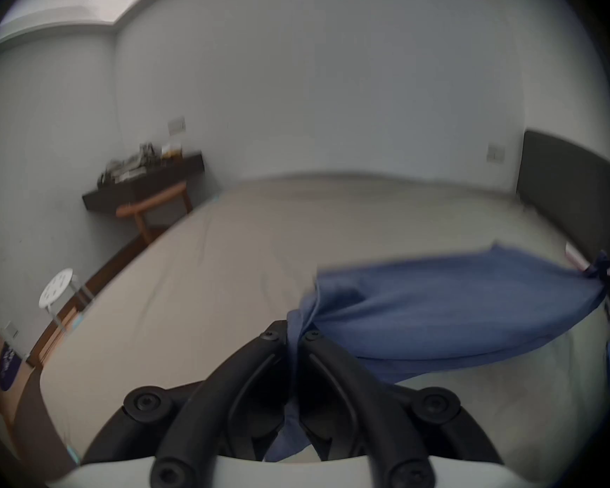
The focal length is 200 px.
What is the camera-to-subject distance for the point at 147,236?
2.639ft

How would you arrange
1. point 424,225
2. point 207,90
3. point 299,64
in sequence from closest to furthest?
point 424,225
point 299,64
point 207,90

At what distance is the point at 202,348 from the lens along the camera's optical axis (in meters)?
0.304

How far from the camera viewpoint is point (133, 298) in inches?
15.63

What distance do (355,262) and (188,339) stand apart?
1.373 ft

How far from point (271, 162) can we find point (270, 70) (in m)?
0.582

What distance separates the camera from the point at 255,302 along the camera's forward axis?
0.400 meters

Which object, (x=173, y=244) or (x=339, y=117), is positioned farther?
(x=339, y=117)

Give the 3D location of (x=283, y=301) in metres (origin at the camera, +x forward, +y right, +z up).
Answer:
(0.401, -0.043, -0.119)

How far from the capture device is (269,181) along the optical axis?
45.46 inches

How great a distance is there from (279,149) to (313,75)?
19.37 inches

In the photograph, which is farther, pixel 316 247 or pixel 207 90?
pixel 207 90

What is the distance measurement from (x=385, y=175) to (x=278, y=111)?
73.5 cm

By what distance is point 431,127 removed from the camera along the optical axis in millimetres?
869

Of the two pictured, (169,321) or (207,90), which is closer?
(169,321)

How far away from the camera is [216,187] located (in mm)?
1334

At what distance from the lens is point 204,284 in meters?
0.448

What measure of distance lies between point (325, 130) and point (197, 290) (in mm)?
1027

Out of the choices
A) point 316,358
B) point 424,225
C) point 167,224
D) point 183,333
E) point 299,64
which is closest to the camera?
point 316,358

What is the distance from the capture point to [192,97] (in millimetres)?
963

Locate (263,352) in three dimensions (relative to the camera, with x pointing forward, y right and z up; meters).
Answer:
(0.075, -0.017, -0.046)

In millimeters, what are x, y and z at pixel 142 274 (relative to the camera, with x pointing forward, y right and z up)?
(483, -502, -100)

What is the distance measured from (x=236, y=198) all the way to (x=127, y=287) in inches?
26.46
